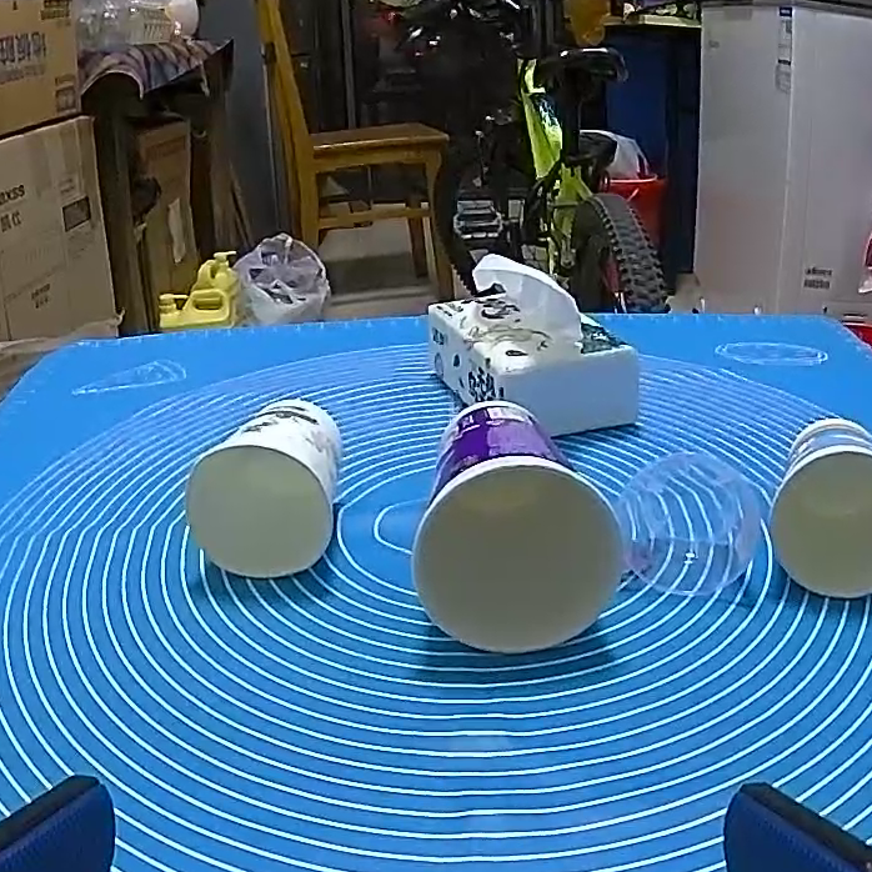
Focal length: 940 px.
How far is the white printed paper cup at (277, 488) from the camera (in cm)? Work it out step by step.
True span ~ 6.7 cm
Endpoints: (187, 478), (337, 495)
Span in pixels = sqrt((337 - 187)**2 + (495 - 478)**2) = 151 px
Depth = focal length * true span / span in pixels = 940 * 6.7 / 151 = 41.7 cm
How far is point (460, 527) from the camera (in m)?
0.35
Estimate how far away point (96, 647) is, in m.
0.38
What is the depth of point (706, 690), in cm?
34.6
